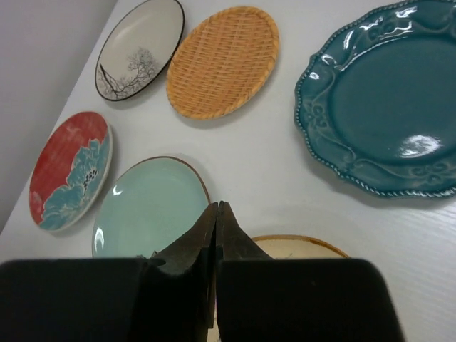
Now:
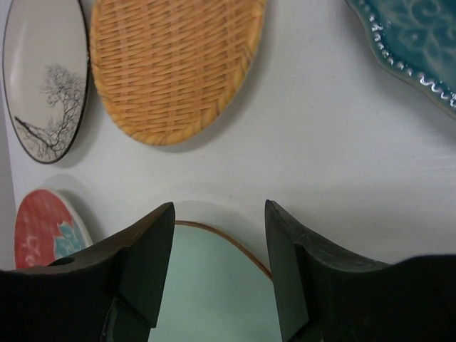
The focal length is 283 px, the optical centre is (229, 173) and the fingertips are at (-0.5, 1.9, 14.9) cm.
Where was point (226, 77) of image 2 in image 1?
[235, 100]
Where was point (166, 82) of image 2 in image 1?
[206, 89]
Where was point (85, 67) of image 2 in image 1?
[167, 60]
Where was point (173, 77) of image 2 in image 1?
[211, 88]
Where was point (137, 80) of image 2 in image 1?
[191, 81]
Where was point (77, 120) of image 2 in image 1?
[143, 85]
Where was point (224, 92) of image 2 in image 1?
[231, 105]
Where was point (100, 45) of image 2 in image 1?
[181, 54]
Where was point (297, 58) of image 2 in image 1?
[270, 107]
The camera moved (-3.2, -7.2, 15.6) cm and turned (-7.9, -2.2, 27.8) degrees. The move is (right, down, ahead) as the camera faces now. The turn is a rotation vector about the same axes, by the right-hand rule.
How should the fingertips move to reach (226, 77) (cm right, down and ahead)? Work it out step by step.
Same point in image 1: (235, 100)
Lens distortion: small
Corrected for the turn = (235, 100) rotated by (7.9, 2.2, -27.8) degrees = (200, 62)
Shift in x = 200 - 226 = -26 px
Pixels from centre = 200 - 229 = -29 px
Depth = (focal length · move right - pixels from centre · move ahead) / shift = (283 · (-3.2) - (-29) · 15.6) / (-26) = (-905.6 - (-452.4)) / (-26) = -453.2 / (-26) = 17.4 cm
Right of the camera = (x - centre x) · depth / focal length = (226 - 229) · 17.4 / 283 = -0.2 cm
Down from the camera = (y - centre y) · depth / focal length = (77 - 173) · 17.4 / 283 = -5.9 cm
Offset = (right, down, depth) - fingertips = (-0.2, -5.9, 17.4) - (-0.5, 1.9, 14.9) = (0.3, -7.8, 2.5) cm
Would the fingertips close on that exact spot? no
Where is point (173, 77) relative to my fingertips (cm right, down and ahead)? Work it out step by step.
Same point in image 1: (211, 88)
Lens distortion: small
Corrected for the turn = (211, 88) rotated by (7.9, 2.2, -27.8) degrees = (172, 62)
Shift in y = 62 - 77 = -15 px
Pixels from centre = 62 - 173 = -111 px
Depth = (focal length · move down - pixels from centre · move ahead) / shift = (283 · (-7.2) - (-111) · 15.6) / (-15) = (-2037.6 - (-1731.6)) / (-15) = -306 / (-15) = 20.4 cm
Right of the camera = (x - centre x) · depth / focal length = (173 - 229) · 20.4 / 283 = -4.0 cm
Down from the camera = (y - centre y) · depth / focal length = (77 - 173) · 20.4 / 283 = -6.9 cm
Offset = (right, down, depth) - fingertips = (-4.0, -6.9, 20.4) - (-0.5, 1.9, 14.9) = (-3.5, -8.8, 5.5) cm
Would the fingertips close on that exact spot? no
